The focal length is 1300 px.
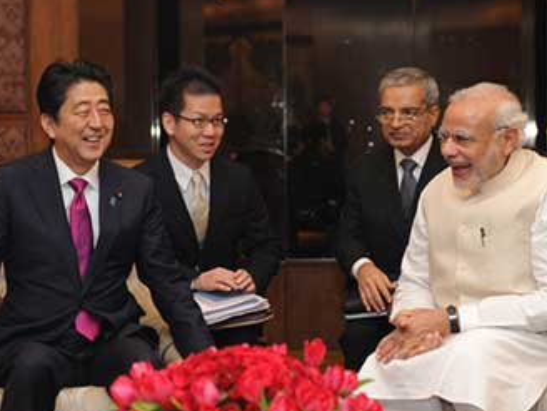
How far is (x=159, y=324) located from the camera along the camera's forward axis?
4385mm

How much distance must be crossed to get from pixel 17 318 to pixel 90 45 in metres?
2.63

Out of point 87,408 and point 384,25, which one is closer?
point 87,408

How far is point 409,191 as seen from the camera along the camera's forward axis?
4611 millimetres

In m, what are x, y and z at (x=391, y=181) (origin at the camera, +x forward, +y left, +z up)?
(4.64, -0.42, 0.09)

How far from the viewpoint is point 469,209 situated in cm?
390

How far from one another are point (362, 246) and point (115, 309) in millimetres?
1028

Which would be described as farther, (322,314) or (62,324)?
(322,314)

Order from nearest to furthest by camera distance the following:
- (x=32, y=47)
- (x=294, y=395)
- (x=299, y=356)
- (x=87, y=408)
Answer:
(x=294, y=395) < (x=87, y=408) < (x=32, y=47) < (x=299, y=356)

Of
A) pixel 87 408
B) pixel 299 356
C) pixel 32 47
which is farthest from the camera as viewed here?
pixel 299 356

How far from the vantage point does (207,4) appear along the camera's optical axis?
325 inches

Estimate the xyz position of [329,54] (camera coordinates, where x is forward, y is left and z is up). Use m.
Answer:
(8.21, -0.35, 0.95)

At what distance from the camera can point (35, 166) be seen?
4.05 metres

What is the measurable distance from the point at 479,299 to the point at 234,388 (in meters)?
1.56

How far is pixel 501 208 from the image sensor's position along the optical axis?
3.84m

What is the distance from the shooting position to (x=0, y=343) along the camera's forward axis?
3915 millimetres

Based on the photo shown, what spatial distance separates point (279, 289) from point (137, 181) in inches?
154

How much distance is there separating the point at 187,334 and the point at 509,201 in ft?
3.46

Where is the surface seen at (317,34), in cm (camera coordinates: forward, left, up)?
(822, -28, 108)

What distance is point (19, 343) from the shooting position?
3.89 metres

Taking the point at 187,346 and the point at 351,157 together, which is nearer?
the point at 187,346

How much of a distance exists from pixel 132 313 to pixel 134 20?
3.98 metres

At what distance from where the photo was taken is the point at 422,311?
3795 mm
